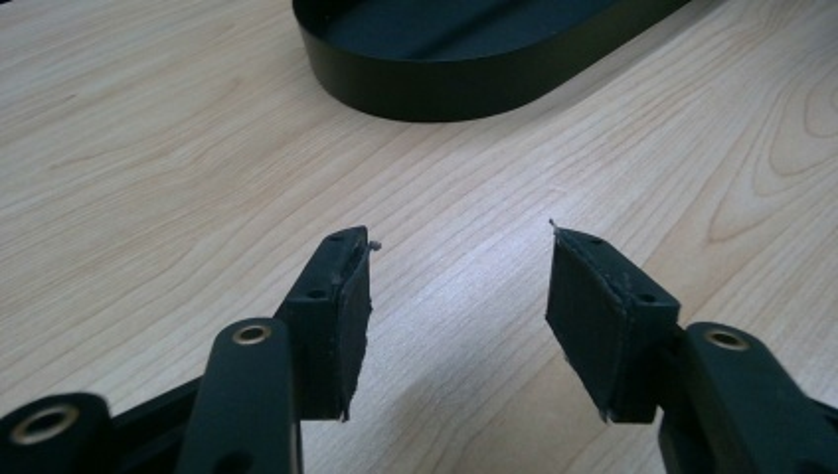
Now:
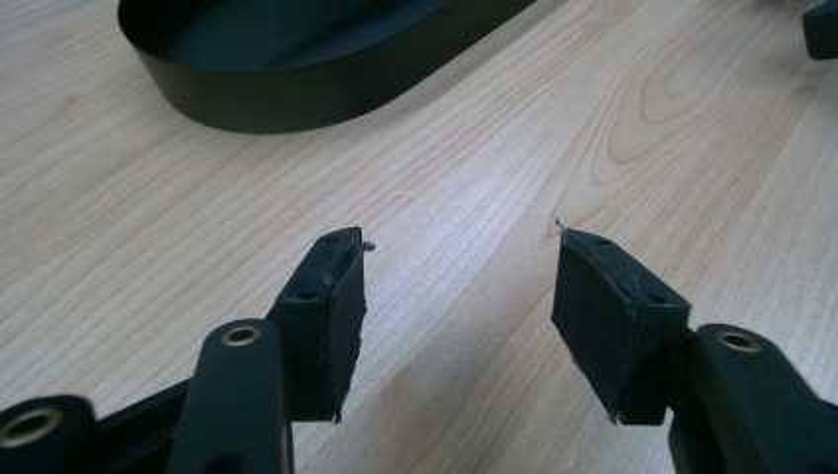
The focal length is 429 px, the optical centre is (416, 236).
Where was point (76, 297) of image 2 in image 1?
[257, 254]
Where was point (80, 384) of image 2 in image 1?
hidden
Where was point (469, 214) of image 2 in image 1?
[624, 213]
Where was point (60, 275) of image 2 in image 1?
[241, 234]
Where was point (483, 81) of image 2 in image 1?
[628, 86]
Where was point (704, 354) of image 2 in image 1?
on the gripper
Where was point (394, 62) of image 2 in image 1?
[548, 61]
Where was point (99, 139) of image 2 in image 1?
[264, 117]
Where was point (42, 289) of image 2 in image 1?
[228, 244]
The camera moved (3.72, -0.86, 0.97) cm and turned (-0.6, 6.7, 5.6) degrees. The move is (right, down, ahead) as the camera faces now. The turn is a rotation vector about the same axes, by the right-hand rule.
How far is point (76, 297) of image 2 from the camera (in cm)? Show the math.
Same point in image 1: (257, 254)
Lens distortion: small
With the camera's turn undone = (257, 254) rotated by (0.6, -6.7, -5.6) degrees = (200, 269)
Disparity in x = 200 - 76 = 124 px
Pixels from centre = 200 - 416 = -216 px
Depth = (focal length · move right - pixels from centre · move ahead) / disparity = (429 · 3.72 - (-216) · 0.97) / 124 = (1595.88 - (-209.52)) / 124 = 1805.4 / 124 = 14.6 cm
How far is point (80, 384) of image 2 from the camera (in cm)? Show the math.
Same point in image 1: hidden, so can't triangulate
Estimated depth ≈ 12.5 cm
